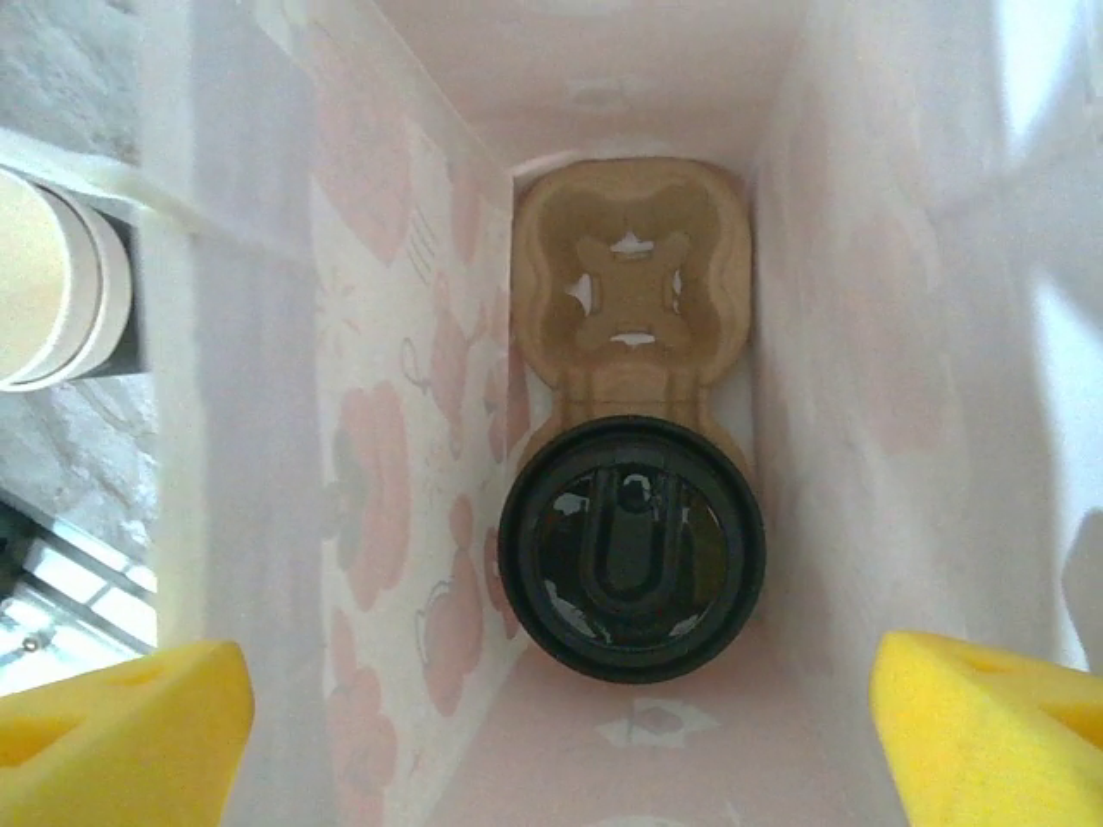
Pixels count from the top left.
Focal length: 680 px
Question: Estimate the camera's range to the black lid. Tell me briefly.
Answer: Depth: 21.5 cm.

Question: Could you tell me whether the black lid would fit into a gap 10 cm wide? Reply YES or NO.
Answer: YES

